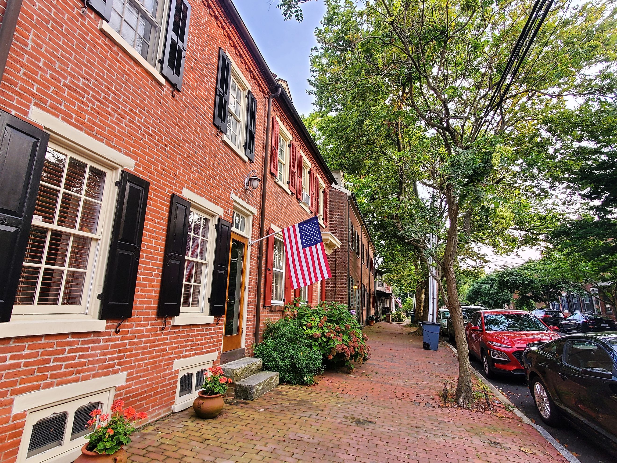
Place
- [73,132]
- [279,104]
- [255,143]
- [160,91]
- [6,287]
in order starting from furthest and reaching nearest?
[279,104] → [255,143] → [160,91] → [73,132] → [6,287]

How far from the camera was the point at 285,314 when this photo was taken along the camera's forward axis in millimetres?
8703

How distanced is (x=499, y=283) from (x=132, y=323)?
40.1 m

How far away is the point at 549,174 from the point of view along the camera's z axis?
11734mm

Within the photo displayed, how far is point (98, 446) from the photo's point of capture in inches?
106

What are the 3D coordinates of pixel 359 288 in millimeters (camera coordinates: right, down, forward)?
(3593, 4003, 22172)

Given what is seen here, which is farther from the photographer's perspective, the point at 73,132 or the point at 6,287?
the point at 73,132

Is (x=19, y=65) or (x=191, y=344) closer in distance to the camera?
(x=19, y=65)

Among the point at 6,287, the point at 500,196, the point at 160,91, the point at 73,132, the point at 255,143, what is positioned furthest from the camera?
the point at 255,143

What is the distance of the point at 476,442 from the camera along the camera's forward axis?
4273 mm

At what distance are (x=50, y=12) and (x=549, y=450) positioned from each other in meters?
7.57

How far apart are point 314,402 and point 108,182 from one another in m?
4.70

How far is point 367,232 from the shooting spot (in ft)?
92.0

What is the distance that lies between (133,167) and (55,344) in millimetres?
2095

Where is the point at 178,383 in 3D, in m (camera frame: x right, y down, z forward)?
(-1.90, 2.23, 4.64)

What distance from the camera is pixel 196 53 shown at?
5.36 m

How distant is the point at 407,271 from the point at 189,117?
30.6 meters

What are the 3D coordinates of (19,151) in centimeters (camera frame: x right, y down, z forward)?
(-244, -68, 267)

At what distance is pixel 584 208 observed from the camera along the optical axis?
13.5 m

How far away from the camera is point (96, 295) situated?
11.2ft

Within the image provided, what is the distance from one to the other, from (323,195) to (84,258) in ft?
37.8

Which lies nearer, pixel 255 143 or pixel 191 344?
pixel 191 344

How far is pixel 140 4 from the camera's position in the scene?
433 cm
